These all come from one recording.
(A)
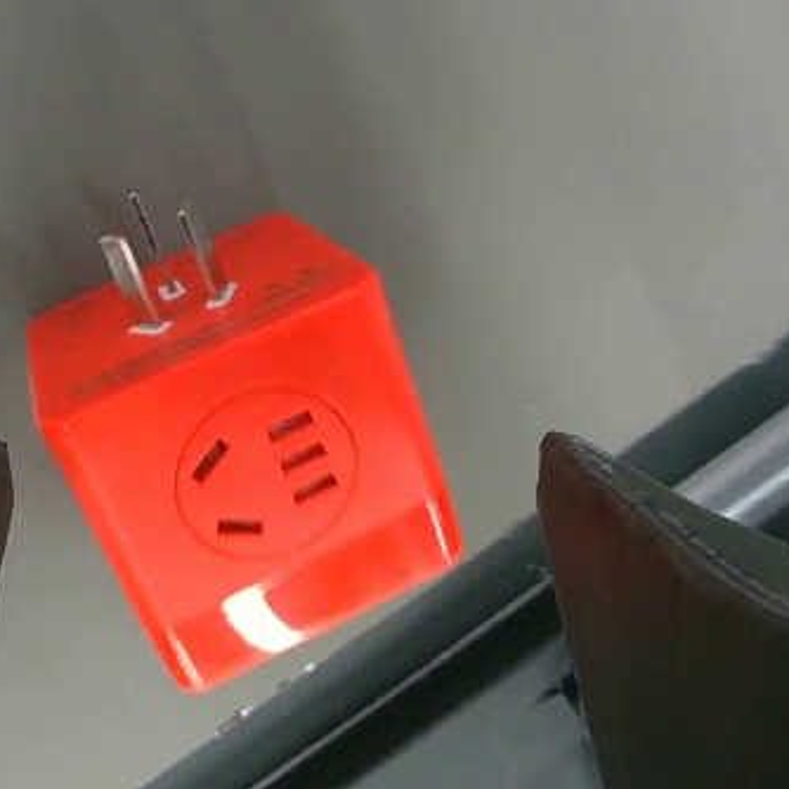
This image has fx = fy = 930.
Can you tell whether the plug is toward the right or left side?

left

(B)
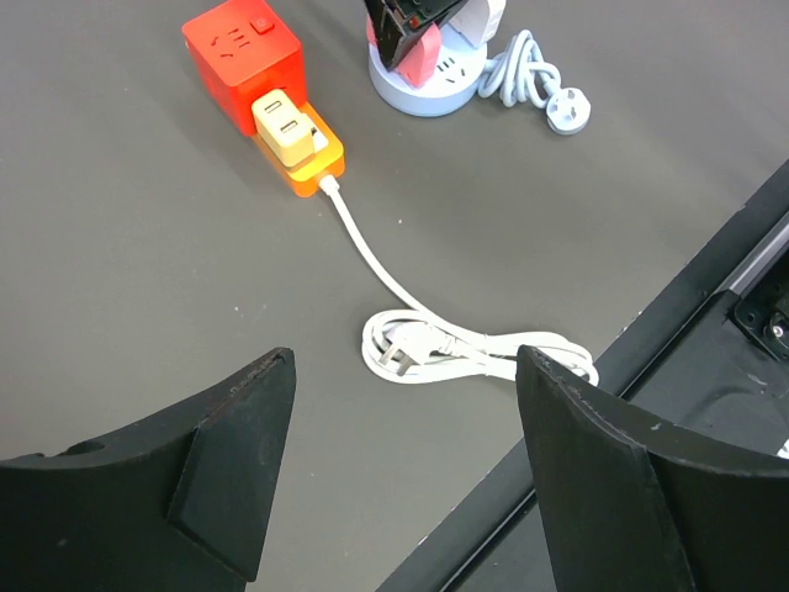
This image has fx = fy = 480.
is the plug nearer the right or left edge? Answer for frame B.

right

